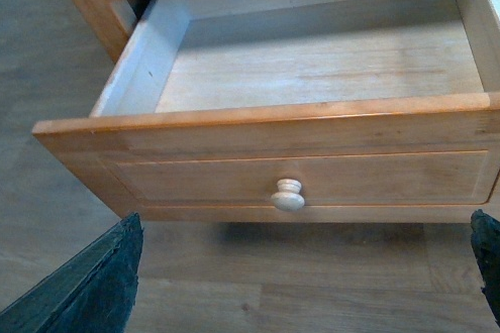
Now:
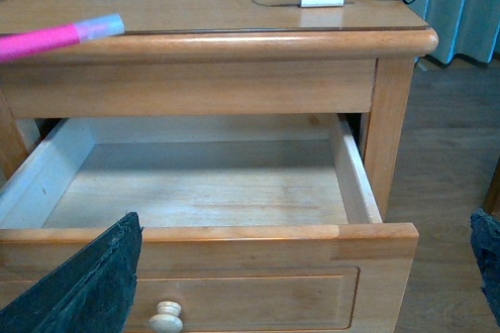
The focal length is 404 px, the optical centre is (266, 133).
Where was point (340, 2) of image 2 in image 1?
out of view
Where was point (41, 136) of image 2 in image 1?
[137, 17]
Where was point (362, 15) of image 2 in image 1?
out of view
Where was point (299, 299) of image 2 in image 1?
[431, 175]
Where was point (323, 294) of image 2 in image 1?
[461, 170]
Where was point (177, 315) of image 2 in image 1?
[298, 192]
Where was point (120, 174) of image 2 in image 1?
[220, 49]
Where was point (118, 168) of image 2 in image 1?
[217, 43]
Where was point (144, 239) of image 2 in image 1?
[258, 119]
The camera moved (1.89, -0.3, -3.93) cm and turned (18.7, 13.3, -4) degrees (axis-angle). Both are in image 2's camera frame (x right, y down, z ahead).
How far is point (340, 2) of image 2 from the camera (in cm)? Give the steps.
In image 1: out of view, so can't triangulate
Depth ~ 44.0 cm
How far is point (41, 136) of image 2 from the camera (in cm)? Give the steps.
In image 1: (137, 17)
Lens distortion: small
Corrected for the turn = (137, 17) rotated by (-18.7, -13.3, 4) degrees = (36, 135)
Disparity in x = 36 - 41 = -5 px, too small to triangulate
Depth ~ 46.7 cm
